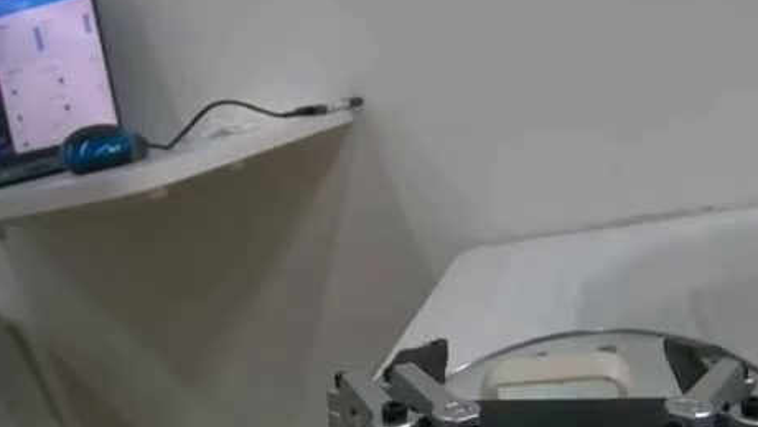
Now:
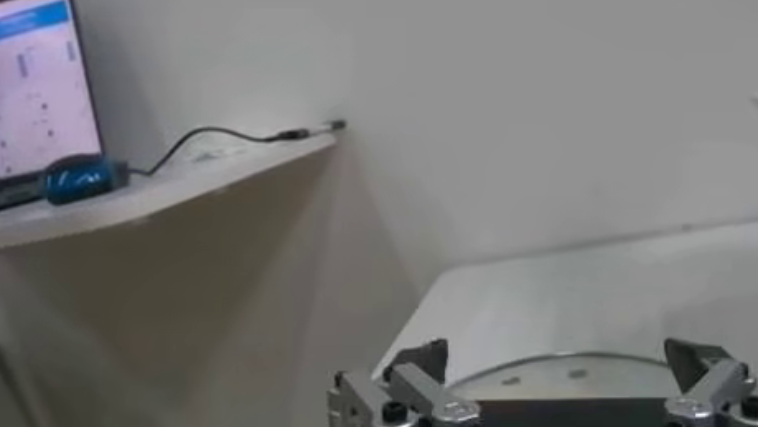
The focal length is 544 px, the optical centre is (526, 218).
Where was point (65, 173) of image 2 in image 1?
[85, 143]
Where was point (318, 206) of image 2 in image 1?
[334, 185]
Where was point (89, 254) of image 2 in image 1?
[105, 231]
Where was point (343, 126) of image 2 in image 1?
[361, 103]
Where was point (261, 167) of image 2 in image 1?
[279, 142]
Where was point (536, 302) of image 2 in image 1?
[556, 281]
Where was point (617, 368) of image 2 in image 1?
[643, 344]
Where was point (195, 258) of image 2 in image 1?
[210, 235]
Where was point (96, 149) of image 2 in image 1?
[114, 122]
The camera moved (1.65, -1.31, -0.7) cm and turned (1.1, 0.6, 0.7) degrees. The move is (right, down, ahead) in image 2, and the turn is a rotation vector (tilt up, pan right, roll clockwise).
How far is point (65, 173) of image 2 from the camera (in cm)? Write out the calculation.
Same point in image 1: (85, 143)
Lens distortion: too large to triangulate
Depth by eye ~ 49.0 cm
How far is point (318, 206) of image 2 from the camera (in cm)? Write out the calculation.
Same point in image 1: (334, 185)
Lens distortion: small
Without the rotation = (334, 185) rotated by (-1.1, -0.6, -0.7) degrees = (327, 198)
Disparity in x = 327 - 318 = 9 px, too small to triangulate
Depth by eye ~ 79.2 cm
